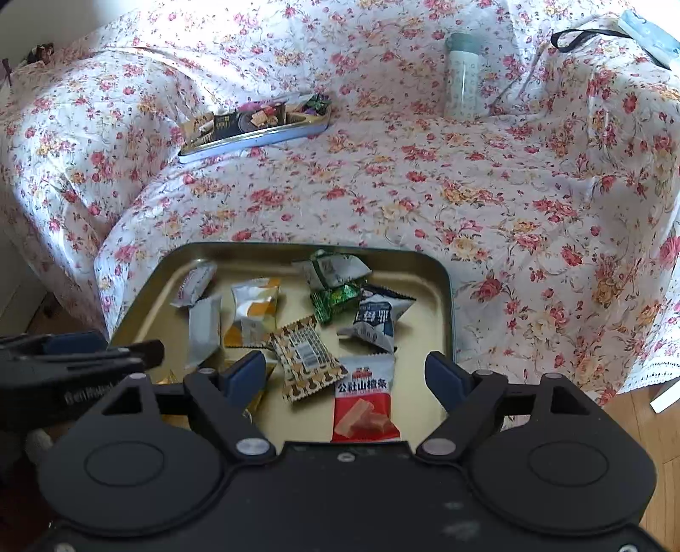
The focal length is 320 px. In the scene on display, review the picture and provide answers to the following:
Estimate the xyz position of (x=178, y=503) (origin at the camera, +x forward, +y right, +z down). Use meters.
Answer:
(0.036, -0.028, 0.036)

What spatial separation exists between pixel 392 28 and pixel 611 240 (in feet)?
1.706

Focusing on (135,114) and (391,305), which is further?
(135,114)

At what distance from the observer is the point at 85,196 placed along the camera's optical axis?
0.381m

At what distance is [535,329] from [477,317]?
0.236 ft

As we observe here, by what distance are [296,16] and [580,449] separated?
68.0 cm

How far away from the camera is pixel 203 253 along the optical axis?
0.330 meters

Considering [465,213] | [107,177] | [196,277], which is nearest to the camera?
[196,277]

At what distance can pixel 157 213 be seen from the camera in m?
0.415

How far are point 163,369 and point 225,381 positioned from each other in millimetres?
212

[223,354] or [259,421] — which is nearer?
[259,421]

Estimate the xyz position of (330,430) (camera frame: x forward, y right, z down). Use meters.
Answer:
(0.209, -0.013, 0.109)

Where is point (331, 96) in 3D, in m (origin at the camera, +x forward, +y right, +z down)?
(0.631, -0.038, -0.412)

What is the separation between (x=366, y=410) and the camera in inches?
8.06

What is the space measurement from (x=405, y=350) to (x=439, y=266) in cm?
8.1

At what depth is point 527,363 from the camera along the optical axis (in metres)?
0.265

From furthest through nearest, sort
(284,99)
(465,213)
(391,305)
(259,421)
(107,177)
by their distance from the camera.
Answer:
(284,99) → (107,177) → (465,213) → (391,305) → (259,421)

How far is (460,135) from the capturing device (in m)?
0.461

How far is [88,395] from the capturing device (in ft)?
0.326

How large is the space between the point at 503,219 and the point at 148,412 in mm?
354

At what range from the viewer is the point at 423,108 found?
0.597 meters

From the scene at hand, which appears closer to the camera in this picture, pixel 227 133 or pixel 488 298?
pixel 488 298

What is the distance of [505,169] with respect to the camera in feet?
1.216
